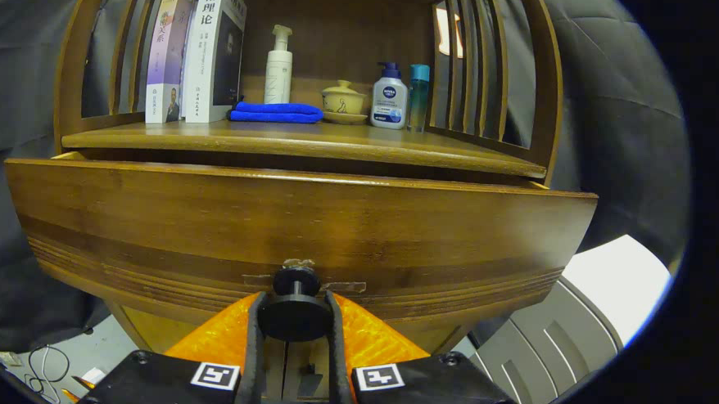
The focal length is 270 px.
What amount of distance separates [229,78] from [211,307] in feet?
1.242

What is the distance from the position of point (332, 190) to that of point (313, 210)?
1.5 cm

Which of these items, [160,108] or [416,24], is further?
[416,24]

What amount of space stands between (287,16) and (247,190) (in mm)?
523

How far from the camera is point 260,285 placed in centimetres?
13.8

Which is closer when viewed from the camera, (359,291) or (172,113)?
(359,291)

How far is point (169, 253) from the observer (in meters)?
0.121

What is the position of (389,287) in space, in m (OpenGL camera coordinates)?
(0.020, -0.060, -0.157)

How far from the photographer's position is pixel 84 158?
155 millimetres

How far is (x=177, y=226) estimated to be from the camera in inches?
4.56

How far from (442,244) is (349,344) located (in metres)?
0.088

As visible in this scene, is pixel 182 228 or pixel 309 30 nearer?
pixel 182 228

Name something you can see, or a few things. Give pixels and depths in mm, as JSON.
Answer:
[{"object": "counter", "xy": [296, 139], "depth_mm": 197}]

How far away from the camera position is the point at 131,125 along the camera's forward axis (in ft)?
0.776

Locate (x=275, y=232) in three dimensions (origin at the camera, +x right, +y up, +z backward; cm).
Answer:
(-4.1, -1.8, -12.8)

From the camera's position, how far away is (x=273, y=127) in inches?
10.62

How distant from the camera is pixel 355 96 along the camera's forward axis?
1.309 feet

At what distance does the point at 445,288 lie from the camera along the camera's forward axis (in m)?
0.169
